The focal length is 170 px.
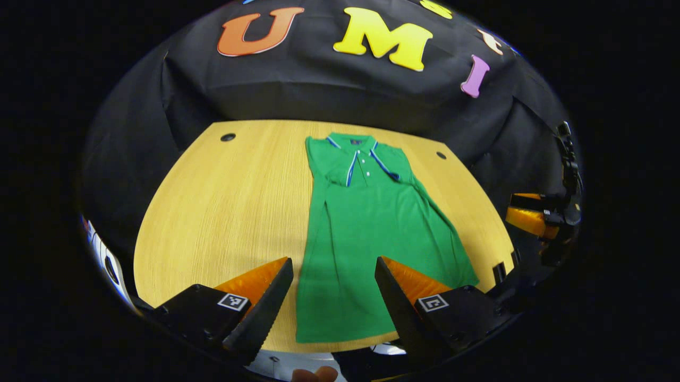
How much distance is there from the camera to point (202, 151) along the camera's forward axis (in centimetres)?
37.1

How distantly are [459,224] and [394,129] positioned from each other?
0.517m

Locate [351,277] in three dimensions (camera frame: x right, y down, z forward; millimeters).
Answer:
(20, 148, 237)

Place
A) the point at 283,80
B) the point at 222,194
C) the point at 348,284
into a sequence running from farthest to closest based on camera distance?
1. the point at 283,80
2. the point at 222,194
3. the point at 348,284

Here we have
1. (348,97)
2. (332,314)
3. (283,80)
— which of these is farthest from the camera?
(348,97)

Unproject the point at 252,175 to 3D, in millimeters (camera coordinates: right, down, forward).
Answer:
(-196, -47, 346)

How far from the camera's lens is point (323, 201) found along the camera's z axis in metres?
0.328

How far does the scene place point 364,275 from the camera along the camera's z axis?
24.2cm

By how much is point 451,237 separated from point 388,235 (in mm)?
168

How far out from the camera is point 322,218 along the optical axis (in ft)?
0.997

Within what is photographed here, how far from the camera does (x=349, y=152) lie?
46.6cm

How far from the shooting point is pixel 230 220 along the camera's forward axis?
0.262m

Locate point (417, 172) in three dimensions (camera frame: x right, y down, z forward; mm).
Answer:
(243, -78, 479)

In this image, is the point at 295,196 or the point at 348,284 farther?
the point at 295,196

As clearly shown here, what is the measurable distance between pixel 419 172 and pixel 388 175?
132 millimetres

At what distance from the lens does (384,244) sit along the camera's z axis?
11.33 inches

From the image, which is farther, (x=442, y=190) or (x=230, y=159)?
(x=442, y=190)

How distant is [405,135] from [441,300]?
2.470ft

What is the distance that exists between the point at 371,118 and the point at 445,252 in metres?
0.590

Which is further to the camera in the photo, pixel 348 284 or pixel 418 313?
pixel 348 284

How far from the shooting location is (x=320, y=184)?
356mm

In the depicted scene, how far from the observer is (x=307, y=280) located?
0.726 feet

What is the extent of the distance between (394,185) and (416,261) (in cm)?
21.5
